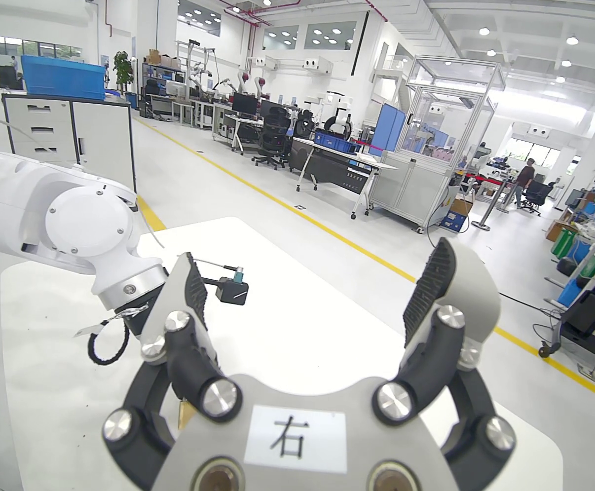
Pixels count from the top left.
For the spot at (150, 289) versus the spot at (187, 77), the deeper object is the spot at (187, 77).
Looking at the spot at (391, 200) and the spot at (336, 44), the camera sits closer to the spot at (391, 200).
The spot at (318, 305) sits 1.8 ft from the camera.
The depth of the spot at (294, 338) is 1.5 ft.
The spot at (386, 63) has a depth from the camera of 18.8 ft.
